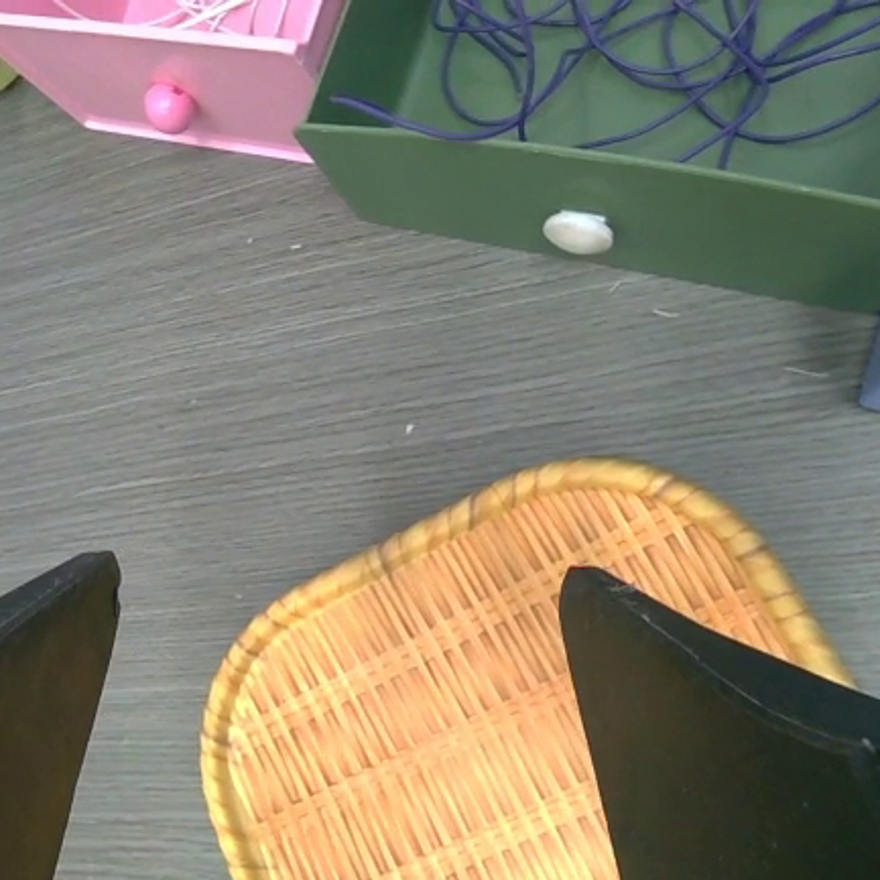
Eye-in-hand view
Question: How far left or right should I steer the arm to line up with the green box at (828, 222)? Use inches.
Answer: That's 4.9 inches to the right.

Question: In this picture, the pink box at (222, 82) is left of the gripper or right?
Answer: Easy: left.

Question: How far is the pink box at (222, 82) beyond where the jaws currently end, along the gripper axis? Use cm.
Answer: Approx. 20.6 centimetres.

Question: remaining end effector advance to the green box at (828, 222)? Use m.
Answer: The green box at (828, 222): 0.099 metres.

